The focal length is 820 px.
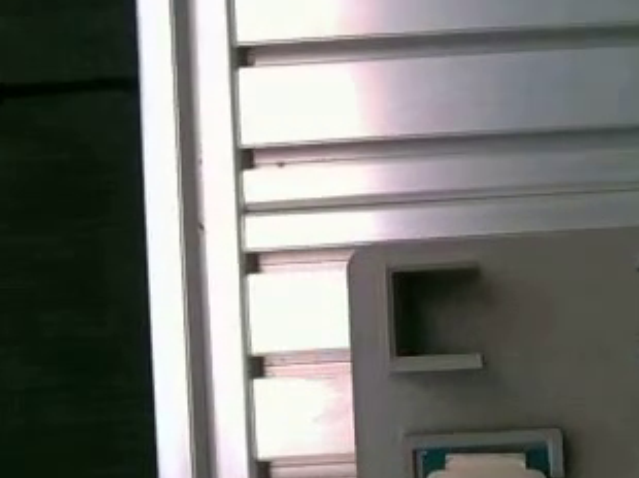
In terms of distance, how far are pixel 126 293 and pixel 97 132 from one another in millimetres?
236

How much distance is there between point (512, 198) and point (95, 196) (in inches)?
39.96

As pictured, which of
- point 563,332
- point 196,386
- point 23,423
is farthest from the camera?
point 23,423

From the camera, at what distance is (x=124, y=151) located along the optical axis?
1248mm

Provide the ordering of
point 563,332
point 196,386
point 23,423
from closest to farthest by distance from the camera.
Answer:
point 563,332 → point 196,386 → point 23,423

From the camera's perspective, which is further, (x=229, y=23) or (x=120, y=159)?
(x=120, y=159)

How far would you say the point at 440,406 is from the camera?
29.8 cm

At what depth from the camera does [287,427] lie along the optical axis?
1.027ft

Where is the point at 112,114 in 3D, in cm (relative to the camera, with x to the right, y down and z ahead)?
(-29.1, -17.6, 125.7)

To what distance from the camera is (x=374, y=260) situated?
12.22 inches

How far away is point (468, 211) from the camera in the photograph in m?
0.311

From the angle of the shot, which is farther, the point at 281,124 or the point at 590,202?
the point at 281,124

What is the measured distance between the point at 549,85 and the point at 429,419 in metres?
0.135

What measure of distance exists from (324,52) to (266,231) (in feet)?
0.240

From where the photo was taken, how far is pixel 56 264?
4.076 ft

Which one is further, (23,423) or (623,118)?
(23,423)

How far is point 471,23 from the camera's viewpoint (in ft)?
1.048

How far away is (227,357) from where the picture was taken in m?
0.319

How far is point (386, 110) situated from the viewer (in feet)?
1.054

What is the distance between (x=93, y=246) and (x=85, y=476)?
0.329 metres

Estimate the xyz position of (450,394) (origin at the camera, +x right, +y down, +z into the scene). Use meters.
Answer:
(0.048, 0.058, 0.298)

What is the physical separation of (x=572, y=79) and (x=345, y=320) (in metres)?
0.127

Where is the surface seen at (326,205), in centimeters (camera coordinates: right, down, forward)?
(0.4, -1.3, 32.2)
